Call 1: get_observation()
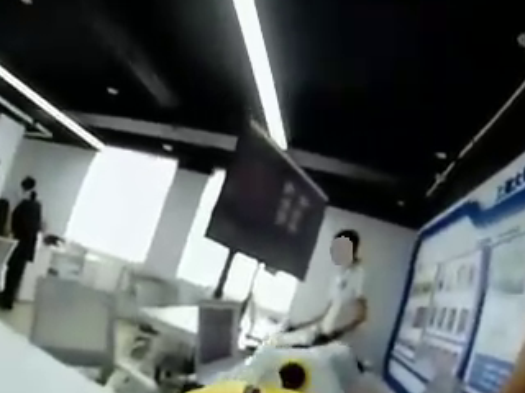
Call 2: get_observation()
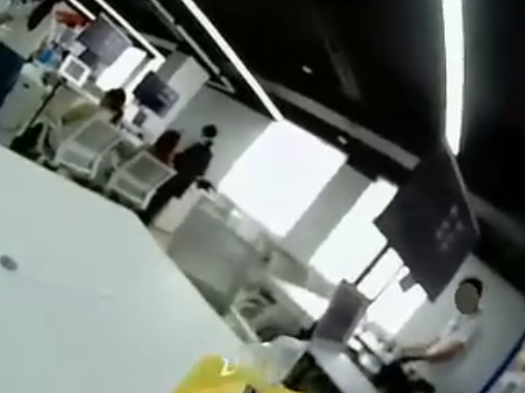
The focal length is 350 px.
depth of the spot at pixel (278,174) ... 18.1 feet
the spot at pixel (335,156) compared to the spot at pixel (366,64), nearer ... the spot at pixel (366,64)
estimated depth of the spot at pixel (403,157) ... 13.1 feet
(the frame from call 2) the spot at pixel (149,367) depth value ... 1.8 feet
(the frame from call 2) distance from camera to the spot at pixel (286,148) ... 18.5 feet
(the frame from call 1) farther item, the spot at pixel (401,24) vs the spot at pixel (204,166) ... the spot at pixel (204,166)
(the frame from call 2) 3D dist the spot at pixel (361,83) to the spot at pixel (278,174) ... 7.8 feet
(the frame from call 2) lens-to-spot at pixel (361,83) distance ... 11.3 feet
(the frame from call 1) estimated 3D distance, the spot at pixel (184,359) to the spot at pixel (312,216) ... 4.7 feet
